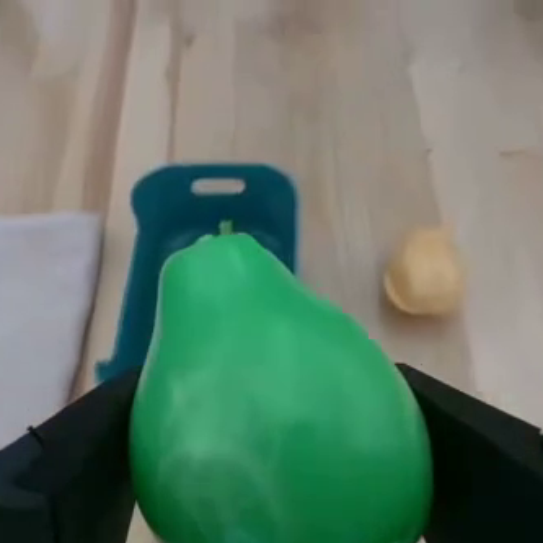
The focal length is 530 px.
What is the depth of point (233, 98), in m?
0.42
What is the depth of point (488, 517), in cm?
7.1
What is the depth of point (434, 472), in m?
0.08
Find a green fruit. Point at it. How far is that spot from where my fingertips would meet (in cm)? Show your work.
Where the fingertips would meet: at (266, 386), depth ≈ 10.9 cm
Green fruit: at (279, 442), depth ≈ 6.9 cm
Forward = object depth - fingertip depth = 6.9 - 10.9 = -4.0 cm
Right of the fingertips ≈ -0.2 cm
Down from the fingertips ≈ 0.1 cm
Straight-line distance = √(forward² + right² + down²) = √((-4.0)² + (-0.2)² + 0.1²) = 4.0 cm
